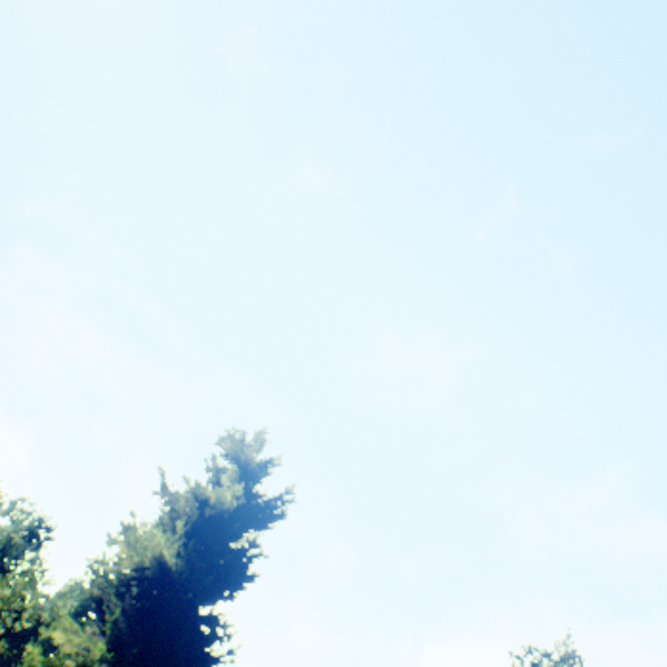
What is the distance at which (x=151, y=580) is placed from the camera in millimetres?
19632

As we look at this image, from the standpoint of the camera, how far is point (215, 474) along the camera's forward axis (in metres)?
22.4

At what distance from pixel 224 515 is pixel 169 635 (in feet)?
12.6

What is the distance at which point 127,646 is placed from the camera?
19483mm

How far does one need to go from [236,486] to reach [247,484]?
182cm

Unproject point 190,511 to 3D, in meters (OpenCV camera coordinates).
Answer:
(-4.62, 6.03, 21.51)

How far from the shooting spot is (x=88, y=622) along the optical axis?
812 inches

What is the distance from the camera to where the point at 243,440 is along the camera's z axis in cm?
2451

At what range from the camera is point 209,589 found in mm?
20747

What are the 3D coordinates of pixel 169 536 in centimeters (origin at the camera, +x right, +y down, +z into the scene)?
(-489, 631, 1984)

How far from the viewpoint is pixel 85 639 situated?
1914 centimetres

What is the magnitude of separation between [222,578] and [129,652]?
11.3ft

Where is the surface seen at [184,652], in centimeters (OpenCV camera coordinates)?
(-399, 896, 1779)

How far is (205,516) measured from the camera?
2077 centimetres

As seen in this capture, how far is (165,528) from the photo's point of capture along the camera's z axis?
21.2m
